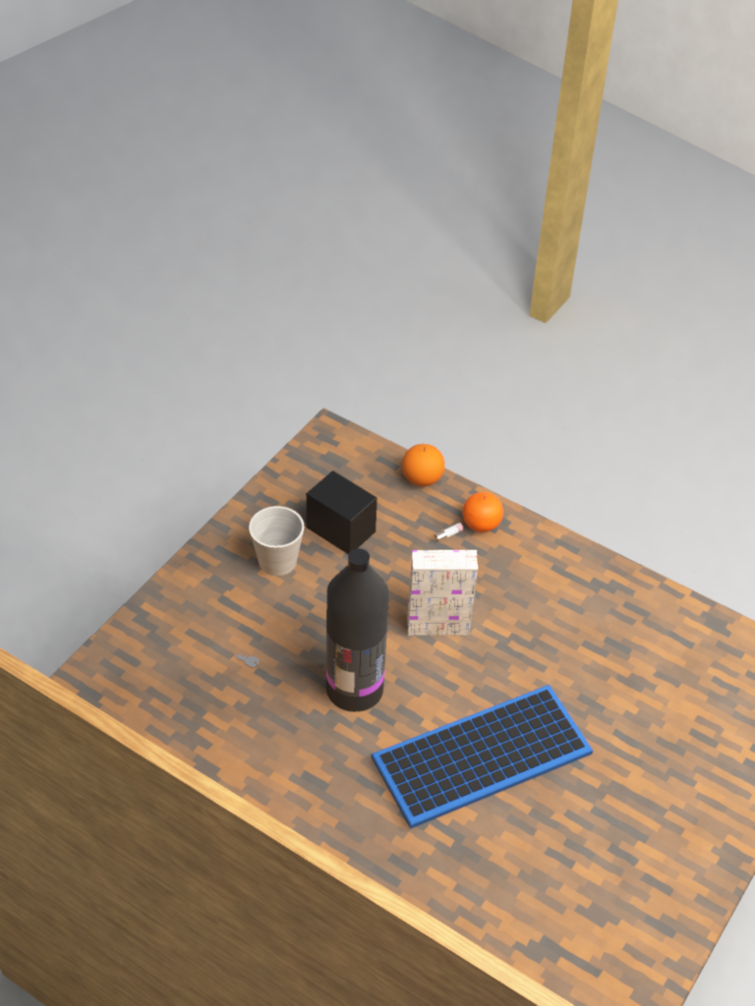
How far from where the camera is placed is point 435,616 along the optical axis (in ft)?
7.53

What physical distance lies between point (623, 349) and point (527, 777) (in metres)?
1.83

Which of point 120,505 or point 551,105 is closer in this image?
point 120,505

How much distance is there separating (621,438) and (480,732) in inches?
58.92

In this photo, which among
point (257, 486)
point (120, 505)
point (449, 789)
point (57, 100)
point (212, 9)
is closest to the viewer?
point (449, 789)

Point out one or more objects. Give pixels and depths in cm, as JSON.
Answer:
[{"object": "bottle", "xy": [356, 635], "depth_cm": 208.8}, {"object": "keyboard", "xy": [480, 755], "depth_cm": 216.5}]

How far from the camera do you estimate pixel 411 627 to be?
231.3 centimetres

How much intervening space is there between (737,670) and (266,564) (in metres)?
0.76

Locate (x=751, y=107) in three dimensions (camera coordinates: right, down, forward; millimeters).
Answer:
(1053, -1114, 4163)

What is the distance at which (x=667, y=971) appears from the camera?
1966mm

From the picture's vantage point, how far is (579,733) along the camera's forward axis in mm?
2199

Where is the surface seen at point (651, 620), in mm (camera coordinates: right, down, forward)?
(438, 188, 2364)

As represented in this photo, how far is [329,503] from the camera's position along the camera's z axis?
239.6 cm

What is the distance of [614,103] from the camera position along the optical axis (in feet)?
14.77

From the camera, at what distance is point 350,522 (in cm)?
237.4

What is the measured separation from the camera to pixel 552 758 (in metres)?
2.17

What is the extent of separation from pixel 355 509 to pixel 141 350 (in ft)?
4.84

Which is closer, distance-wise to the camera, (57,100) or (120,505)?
(120,505)
